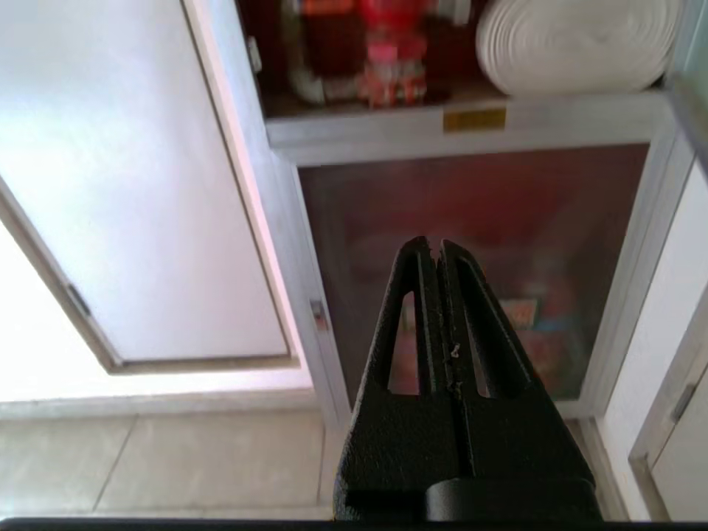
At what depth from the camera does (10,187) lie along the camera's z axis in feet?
3.622

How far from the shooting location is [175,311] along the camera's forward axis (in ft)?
4.295

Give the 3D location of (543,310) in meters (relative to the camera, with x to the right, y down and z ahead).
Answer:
(0.380, 0.090, 0.934)

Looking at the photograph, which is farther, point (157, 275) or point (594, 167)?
point (157, 275)

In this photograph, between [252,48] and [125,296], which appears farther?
[125,296]

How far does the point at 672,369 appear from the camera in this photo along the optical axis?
2.601ft

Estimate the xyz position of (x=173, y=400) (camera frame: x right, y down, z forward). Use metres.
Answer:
(-0.542, 0.408, 1.491)

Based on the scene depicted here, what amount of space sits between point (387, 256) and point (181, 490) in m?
0.929

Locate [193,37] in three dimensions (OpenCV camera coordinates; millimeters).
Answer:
(-285, -407, 879)

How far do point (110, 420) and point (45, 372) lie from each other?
23.7 centimetres

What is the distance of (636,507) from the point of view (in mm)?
960

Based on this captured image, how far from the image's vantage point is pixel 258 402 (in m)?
1.466

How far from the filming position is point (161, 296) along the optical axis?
1276mm

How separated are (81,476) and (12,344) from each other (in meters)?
0.414

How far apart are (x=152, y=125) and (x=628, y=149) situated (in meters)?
0.878

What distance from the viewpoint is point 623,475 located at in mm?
1026

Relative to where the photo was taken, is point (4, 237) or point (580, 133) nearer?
point (580, 133)

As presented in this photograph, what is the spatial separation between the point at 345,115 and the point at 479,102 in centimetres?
20.0

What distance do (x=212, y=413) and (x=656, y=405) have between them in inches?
47.57

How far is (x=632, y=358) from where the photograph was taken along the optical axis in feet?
3.155

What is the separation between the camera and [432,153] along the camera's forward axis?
0.746 metres
